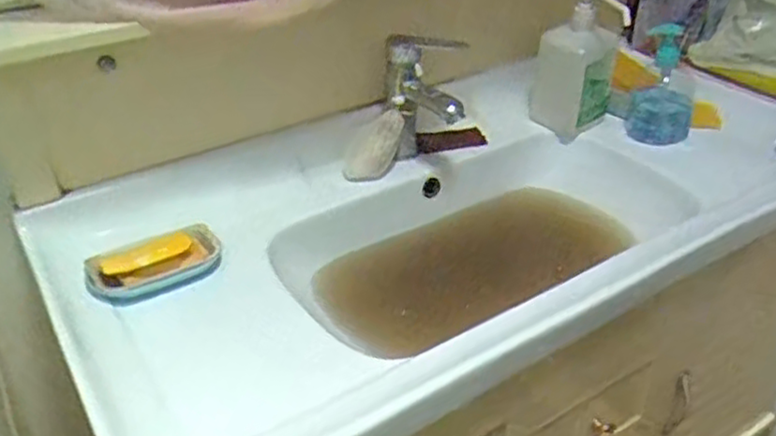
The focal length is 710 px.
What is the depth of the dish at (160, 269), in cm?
79.9
